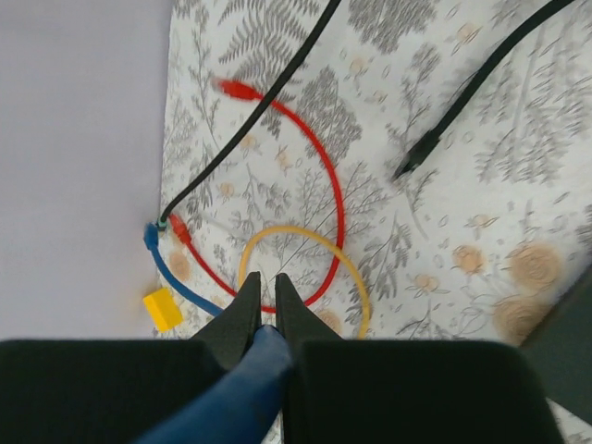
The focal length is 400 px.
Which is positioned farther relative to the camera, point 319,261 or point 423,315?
point 319,261

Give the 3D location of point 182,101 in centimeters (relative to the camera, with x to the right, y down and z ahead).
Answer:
(-11.2, -11.9, 38.9)

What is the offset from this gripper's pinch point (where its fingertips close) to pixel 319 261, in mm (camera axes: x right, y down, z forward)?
(30, 14, 204)

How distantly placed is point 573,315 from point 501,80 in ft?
0.466

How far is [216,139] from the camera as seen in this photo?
377 millimetres

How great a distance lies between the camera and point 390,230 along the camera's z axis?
1.007 feet

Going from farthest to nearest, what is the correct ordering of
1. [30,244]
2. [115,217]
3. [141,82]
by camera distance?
[115,217] → [141,82] → [30,244]

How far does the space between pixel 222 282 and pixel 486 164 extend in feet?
0.940

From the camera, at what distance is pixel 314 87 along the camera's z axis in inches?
12.06

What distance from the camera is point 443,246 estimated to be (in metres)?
0.288

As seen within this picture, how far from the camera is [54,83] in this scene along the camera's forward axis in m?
0.307

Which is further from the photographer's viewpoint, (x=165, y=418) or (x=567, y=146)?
(x=567, y=146)

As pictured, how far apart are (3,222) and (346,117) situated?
0.952ft

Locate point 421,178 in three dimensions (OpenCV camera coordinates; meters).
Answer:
(0.087, -0.030, 0.282)

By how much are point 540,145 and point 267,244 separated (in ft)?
0.760

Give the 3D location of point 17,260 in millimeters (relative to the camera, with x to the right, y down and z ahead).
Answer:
(-247, 34, 337)

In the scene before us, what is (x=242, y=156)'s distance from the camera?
0.367m

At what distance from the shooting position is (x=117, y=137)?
37.7cm

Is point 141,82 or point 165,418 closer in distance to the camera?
point 165,418

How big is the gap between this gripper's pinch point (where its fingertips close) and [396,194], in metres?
0.173

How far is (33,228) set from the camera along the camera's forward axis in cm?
33.9

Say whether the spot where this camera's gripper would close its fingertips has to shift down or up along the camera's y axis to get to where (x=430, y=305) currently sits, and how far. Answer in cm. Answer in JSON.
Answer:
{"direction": "down", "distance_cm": 4.4}

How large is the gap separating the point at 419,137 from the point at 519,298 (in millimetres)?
127

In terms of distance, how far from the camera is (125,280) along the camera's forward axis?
46.5cm

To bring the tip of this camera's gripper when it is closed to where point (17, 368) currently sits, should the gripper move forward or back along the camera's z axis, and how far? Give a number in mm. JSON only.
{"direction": "back", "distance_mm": 117}

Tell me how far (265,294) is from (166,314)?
0.413 meters

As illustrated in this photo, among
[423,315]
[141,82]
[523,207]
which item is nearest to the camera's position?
[523,207]
